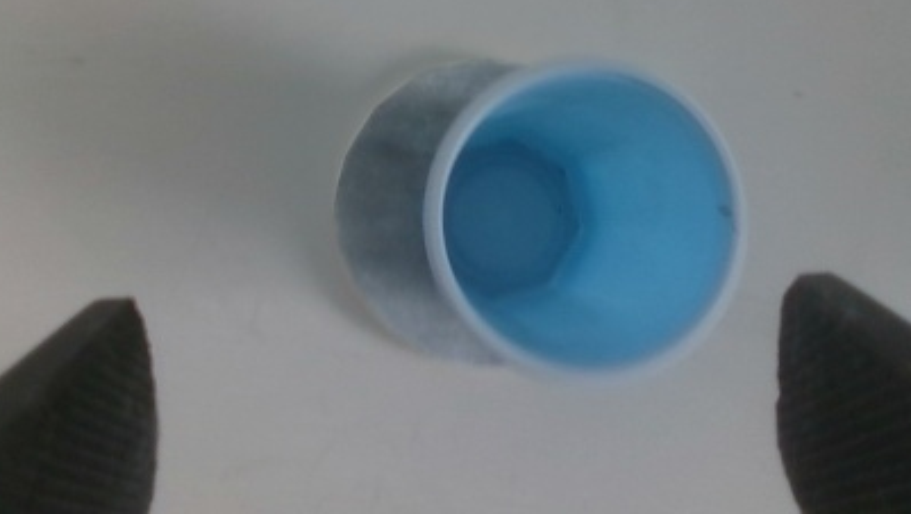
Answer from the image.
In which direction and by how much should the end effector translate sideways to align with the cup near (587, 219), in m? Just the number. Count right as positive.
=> +0.037
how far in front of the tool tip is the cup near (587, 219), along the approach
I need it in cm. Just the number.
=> 15.2
